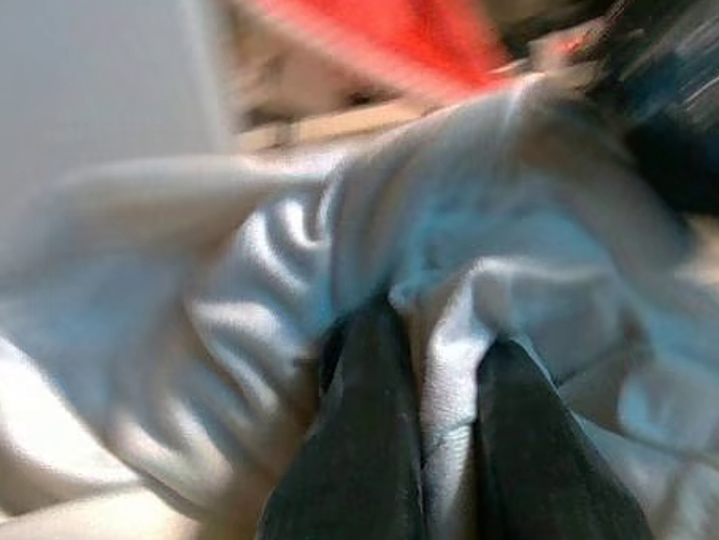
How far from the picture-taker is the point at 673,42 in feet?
0.29

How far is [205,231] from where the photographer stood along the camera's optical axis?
10.7cm

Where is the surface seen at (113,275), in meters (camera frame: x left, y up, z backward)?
(0.040, -0.001, -0.107)

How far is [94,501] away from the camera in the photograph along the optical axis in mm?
82

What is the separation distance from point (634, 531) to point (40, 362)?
8.9 cm

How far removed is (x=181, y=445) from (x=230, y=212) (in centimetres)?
3.8

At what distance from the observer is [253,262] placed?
96mm

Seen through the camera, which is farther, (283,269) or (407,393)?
(283,269)

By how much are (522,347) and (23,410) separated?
72mm

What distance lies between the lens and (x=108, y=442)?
0.09m

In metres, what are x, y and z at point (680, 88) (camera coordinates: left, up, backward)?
(-0.044, 0.025, -0.088)

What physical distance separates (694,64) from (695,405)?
0.05 metres

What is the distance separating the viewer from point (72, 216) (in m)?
0.11

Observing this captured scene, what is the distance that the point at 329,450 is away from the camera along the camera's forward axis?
0.06 meters

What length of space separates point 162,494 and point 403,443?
0.132 feet

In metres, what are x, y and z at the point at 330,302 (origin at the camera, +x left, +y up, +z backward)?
(0.004, -0.005, -0.095)

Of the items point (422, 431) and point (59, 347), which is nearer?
point (422, 431)

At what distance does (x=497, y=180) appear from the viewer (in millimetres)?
97

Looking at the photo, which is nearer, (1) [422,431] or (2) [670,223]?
(1) [422,431]

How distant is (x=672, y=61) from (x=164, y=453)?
0.09 meters

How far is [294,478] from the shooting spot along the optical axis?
62 millimetres
